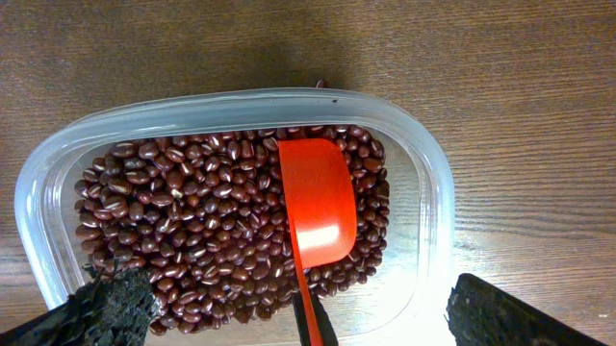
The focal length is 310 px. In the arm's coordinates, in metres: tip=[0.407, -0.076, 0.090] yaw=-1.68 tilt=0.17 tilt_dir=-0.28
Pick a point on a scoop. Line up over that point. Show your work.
Scoop: at (318, 203)
Where the gripper would land: (303, 237)
Gap right in the picture: about 0.007 m
Gap up in the picture: about 0.014 m
Picture right, in the arm's axes = (cos(yaw), sin(yaw)) = (cos(-1.68), sin(-1.68)) = (-0.109, -0.994)
Picture up, in the arm's axes = (-sin(yaw), cos(yaw)) = (0.994, -0.109)
Move = gap right * picture right + gap up * picture up = 0.007 * (-0.109, -0.994) + 0.014 * (0.994, -0.109) = (0.013, -0.008) m
New position = tip + move = (0.407, -0.076) + (0.013, -0.008) = (0.420, -0.084) m
Length of the move = sqrt(0.013^2 + (-0.008)^2) = 0.015 m
Lined up before moving (within 0.02 m)? 0.015 < 0.02, so yes
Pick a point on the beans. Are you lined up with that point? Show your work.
Beans: at (193, 221)
Where the gripper would land: (303, 237)
Gap right in the picture: about -0.047 m
Gap up in the picture: about 0.002 m
Picture right, in the arm's axes = (cos(yaw), sin(yaw)) = (cos(-1.68), sin(-1.68)) = (-0.109, -0.994)
Picture up, in the arm's axes = (-sin(yaw), cos(yaw)) = (0.994, -0.109)
Move = gap right * picture right + gap up * picture up = -0.047 * (-0.109, -0.994) + 0.002 * (0.994, -0.109) = (0.007, 0.046) m
New position = tip + move = (0.407, -0.076) + (0.007, 0.046) = (0.414, -0.030) m
Length of the move = sqrt(0.007^2 + 0.046^2) = 0.047 m
Lined up (within 0.02 m)? 0.047 >= 0.02, so no
